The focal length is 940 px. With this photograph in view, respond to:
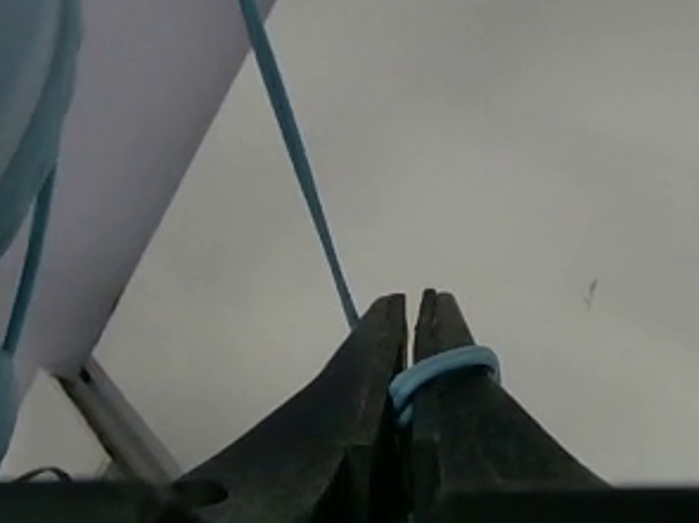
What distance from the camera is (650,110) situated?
1.250 feet

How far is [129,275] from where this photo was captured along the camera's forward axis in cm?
80.0

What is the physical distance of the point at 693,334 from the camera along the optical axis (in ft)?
1.067

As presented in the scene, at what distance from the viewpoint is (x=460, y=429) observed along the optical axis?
9.1cm

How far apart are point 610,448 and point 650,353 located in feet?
0.123

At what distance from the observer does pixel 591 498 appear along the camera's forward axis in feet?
0.108

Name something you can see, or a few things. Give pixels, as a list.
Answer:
- thin blue cable (245, 3)

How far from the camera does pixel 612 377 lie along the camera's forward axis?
0.348m

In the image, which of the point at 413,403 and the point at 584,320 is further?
the point at 584,320

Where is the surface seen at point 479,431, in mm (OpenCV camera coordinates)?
(13, 16, 90)

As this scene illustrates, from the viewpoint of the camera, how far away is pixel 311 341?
513 millimetres

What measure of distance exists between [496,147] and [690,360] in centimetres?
16.5

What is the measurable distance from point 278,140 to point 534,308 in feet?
0.953

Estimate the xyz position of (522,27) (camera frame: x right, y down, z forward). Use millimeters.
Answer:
(89, -121, 471)

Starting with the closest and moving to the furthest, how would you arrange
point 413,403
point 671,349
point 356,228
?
point 413,403 → point 671,349 → point 356,228

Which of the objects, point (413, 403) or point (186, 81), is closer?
point (413, 403)

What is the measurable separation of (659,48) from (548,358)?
14.2 cm

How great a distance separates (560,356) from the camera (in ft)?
1.215
